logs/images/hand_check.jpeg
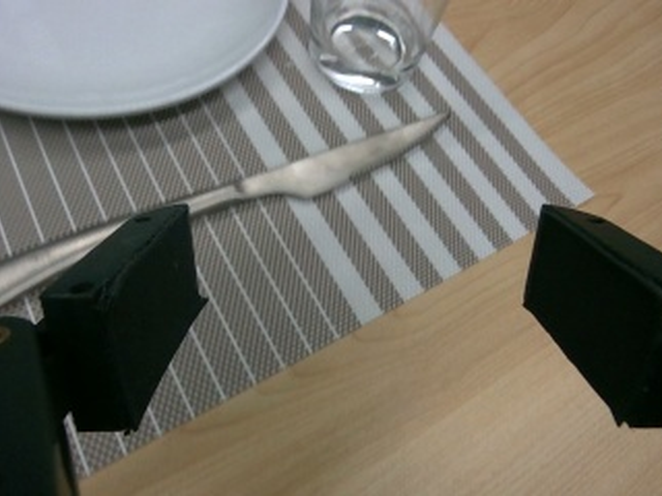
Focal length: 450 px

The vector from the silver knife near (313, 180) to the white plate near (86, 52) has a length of 13.5 cm.
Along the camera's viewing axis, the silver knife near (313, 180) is 21.4 cm out.
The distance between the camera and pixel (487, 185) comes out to 23.6 cm.
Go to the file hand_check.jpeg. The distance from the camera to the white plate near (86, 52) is 22.9 cm.
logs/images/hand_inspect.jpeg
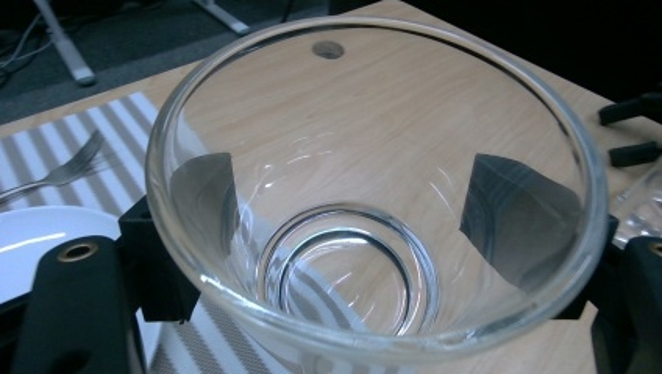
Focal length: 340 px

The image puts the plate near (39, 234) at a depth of 26.0 cm.
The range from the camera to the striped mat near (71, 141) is 33.8 cm.
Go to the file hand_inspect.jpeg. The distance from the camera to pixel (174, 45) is 164.5 cm.
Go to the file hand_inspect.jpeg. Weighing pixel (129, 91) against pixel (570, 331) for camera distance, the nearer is pixel (570, 331).
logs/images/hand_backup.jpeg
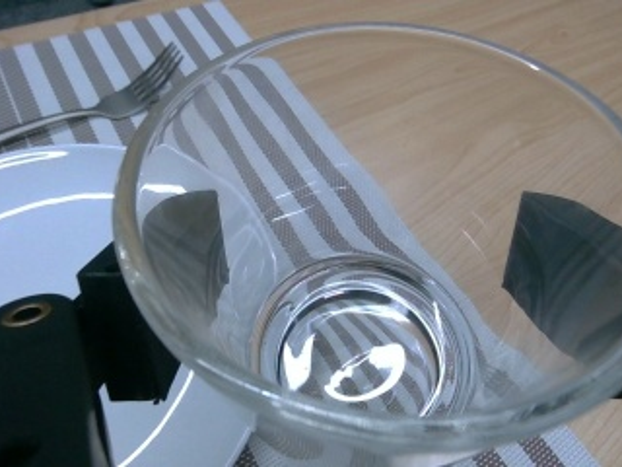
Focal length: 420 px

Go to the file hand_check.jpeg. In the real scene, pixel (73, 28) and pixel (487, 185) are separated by 23.2 cm, point to point.
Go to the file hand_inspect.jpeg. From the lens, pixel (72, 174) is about 30.9 cm away.
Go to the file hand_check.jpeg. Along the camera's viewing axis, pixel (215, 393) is 17.3 cm out.
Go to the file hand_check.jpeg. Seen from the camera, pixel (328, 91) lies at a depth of 24.5 cm.
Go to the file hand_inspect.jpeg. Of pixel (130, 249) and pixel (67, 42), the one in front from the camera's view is pixel (130, 249).
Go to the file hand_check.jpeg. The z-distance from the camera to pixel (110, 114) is 20.0 cm.
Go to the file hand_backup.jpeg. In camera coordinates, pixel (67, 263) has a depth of 21.7 cm.
